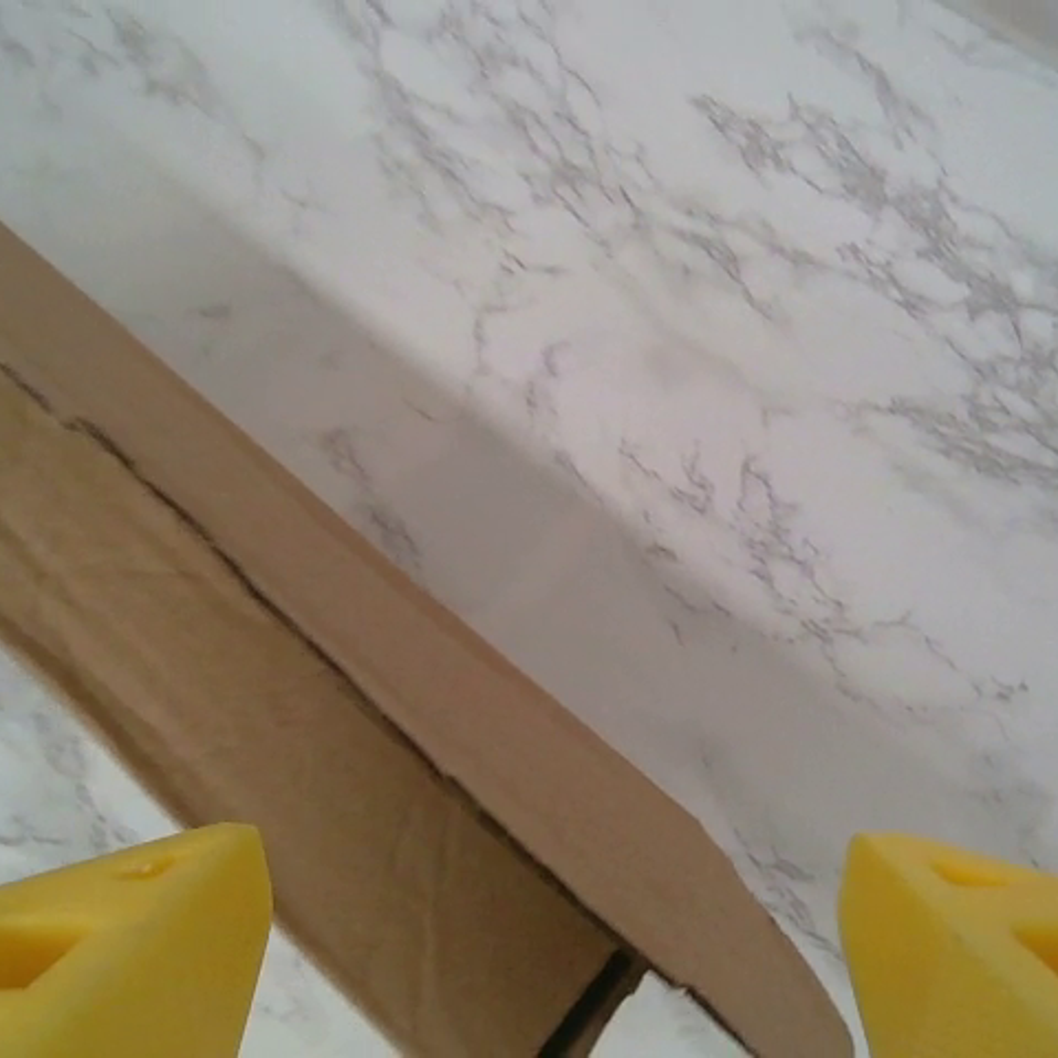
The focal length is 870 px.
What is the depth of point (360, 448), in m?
0.367
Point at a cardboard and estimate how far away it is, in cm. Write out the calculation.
Location: (278, 682)
Edge pixels: (163, 794), (373, 550)
Apparent span = sqrt((373 - 163)^2 + (794 - 550)^2) = 322 px
Actual span: about 6.0 cm
Distance = focal length * actual span / apparent span = 870 * 6.0 / 322 = 16.2 cm
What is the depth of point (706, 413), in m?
0.389
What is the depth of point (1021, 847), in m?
0.329
